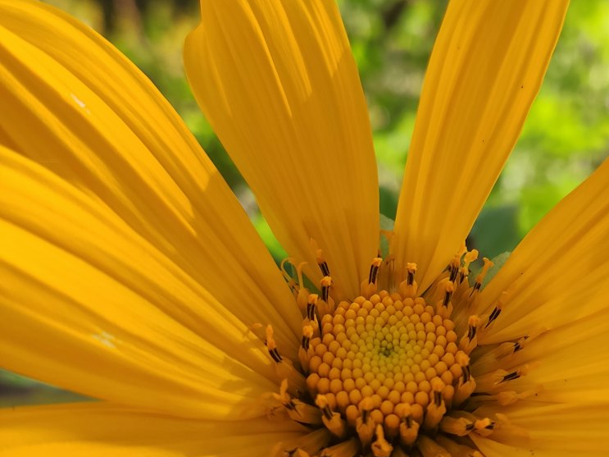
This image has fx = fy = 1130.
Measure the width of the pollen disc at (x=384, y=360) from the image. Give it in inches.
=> 0.6 inches
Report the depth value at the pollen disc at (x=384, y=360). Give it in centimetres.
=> 11.3 centimetres
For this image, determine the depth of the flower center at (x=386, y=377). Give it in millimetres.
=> 113 millimetres
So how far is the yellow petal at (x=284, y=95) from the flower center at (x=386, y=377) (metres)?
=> 0.030 metres
